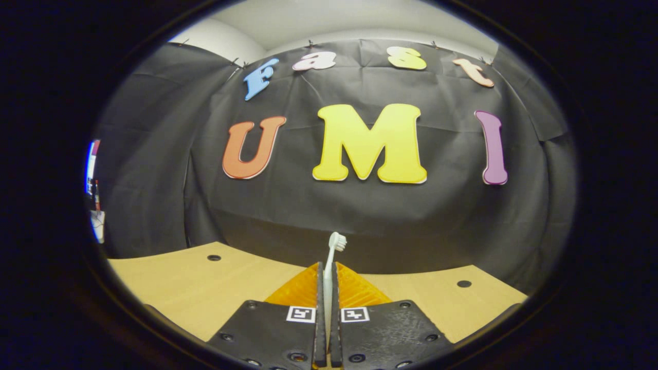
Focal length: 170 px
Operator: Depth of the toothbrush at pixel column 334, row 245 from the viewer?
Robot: Roughly 16.9 cm.
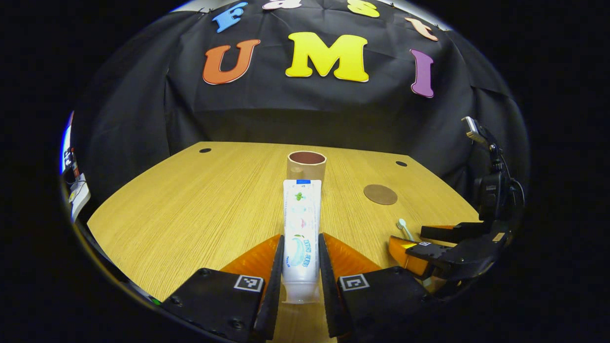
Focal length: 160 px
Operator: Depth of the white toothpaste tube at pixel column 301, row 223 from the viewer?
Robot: Roughly 13.3 cm.
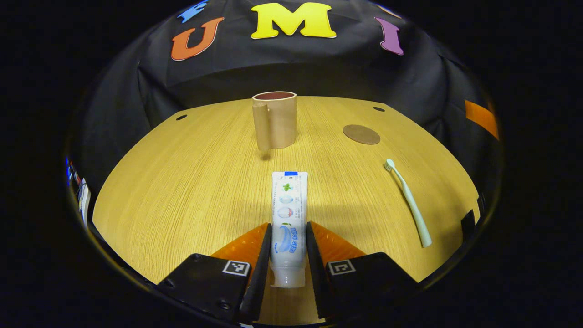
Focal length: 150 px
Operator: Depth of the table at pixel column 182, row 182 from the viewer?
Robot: Roughly 19.1 cm.
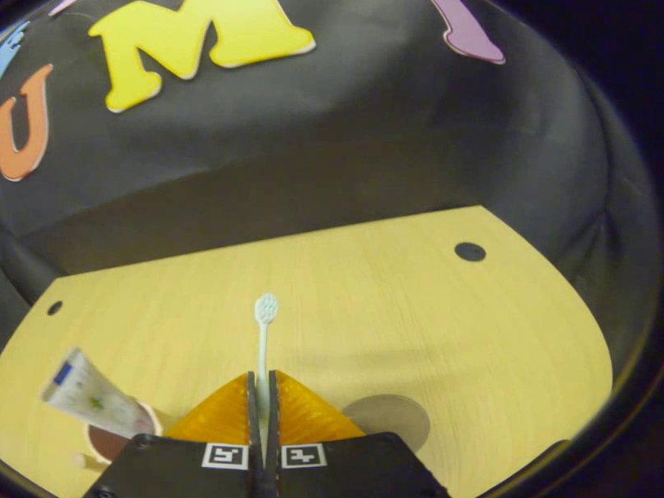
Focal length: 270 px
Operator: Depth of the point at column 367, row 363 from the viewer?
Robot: Roughly 24.7 cm.
